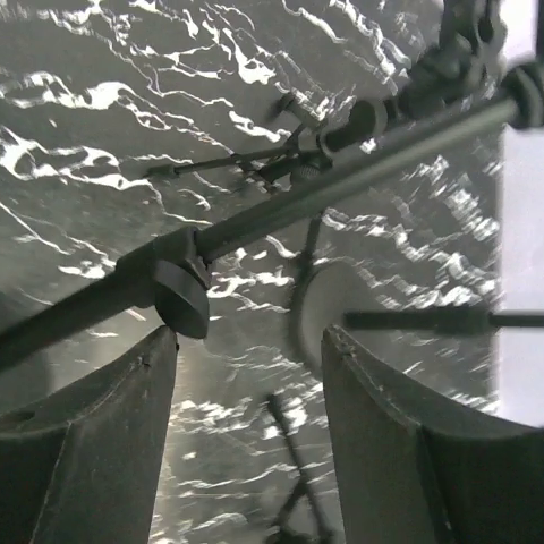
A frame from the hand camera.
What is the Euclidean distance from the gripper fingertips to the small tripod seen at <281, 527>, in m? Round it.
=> Distance from the claw tips to the small tripod seen at <281, 527> is estimated at 0.28 meters.
